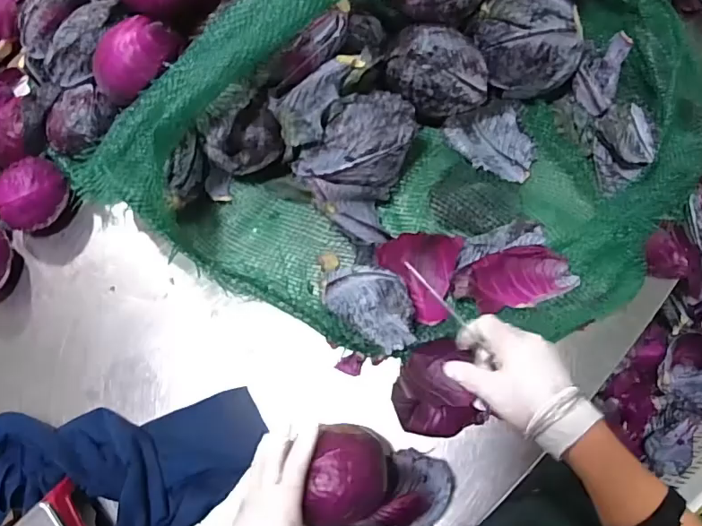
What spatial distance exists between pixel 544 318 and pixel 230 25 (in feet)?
1.42

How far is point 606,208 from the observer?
1.916 feet

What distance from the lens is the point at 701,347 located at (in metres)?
0.90

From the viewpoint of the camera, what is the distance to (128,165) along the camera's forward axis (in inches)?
20.69

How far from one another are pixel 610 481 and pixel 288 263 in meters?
0.40

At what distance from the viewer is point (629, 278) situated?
1.830ft

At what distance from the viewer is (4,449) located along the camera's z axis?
0.55m

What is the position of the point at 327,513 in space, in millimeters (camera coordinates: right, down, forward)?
(-19, 217, 444)

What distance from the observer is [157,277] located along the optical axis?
0.62 m

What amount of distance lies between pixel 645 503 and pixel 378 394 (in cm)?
29.3

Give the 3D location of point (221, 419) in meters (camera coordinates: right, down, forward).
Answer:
(-0.138, 0.167, 0.562)

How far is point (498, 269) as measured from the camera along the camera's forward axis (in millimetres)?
566

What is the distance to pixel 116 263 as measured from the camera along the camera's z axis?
0.63 metres

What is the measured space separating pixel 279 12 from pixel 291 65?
2.34 inches

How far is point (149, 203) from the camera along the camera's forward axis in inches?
20.44

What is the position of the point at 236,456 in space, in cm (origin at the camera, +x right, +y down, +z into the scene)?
(-12.0, 20.3, 54.4)
